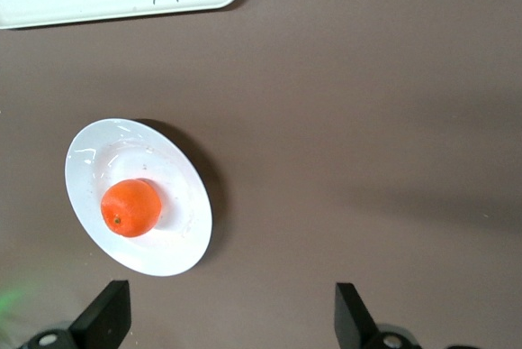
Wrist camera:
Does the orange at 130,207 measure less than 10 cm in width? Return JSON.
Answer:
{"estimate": true}
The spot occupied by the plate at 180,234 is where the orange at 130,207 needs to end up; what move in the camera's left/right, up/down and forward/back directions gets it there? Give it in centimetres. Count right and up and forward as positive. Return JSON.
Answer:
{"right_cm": 5.0, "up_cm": -4.2, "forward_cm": 4.6}
